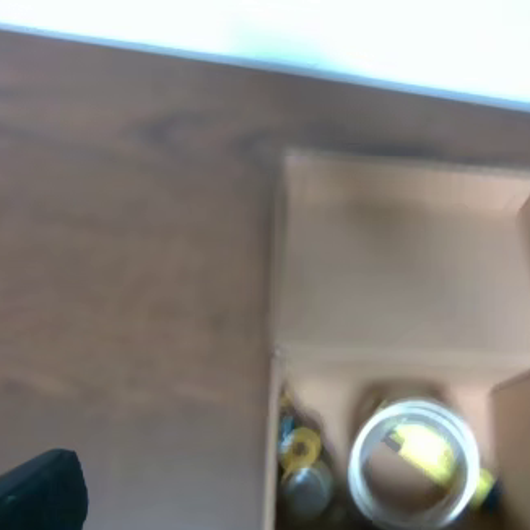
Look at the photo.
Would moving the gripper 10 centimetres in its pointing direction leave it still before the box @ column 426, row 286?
yes
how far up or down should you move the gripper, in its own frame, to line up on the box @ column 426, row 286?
9.0 centimetres down
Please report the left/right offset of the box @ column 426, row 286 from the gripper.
7.3 centimetres right
